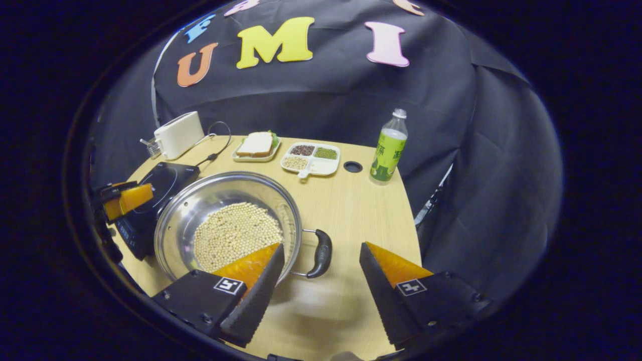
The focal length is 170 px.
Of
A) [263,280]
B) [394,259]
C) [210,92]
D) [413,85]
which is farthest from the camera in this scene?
[210,92]

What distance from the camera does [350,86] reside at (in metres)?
0.513

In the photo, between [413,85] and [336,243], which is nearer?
[336,243]

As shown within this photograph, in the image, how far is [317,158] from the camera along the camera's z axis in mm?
461

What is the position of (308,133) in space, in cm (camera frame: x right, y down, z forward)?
(-6.0, -26.0, 68.8)

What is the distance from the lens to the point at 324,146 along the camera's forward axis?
52.8cm

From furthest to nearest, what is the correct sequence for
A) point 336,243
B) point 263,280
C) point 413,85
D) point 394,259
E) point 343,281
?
point 413,85
point 336,243
point 343,281
point 394,259
point 263,280

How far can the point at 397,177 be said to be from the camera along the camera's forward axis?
0.431 metres

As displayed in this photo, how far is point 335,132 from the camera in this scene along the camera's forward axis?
667 millimetres

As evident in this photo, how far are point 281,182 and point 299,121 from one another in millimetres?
397

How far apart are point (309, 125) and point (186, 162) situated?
1.785ft

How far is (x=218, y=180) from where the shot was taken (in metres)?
0.282

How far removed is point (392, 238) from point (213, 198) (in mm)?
378

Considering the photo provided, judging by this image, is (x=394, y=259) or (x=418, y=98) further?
(x=418, y=98)

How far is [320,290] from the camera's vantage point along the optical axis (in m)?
0.202

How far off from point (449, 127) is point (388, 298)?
0.781 metres

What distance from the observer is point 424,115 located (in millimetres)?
519

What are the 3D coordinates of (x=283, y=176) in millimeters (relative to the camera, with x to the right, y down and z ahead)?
(-102, -24, 419)

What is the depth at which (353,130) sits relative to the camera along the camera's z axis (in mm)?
648

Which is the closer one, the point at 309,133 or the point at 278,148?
the point at 278,148

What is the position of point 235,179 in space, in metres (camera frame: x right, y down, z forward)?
(-0.171, -0.011, 0.289)

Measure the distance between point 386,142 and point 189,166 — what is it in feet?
1.725

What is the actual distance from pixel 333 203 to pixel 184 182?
383 millimetres
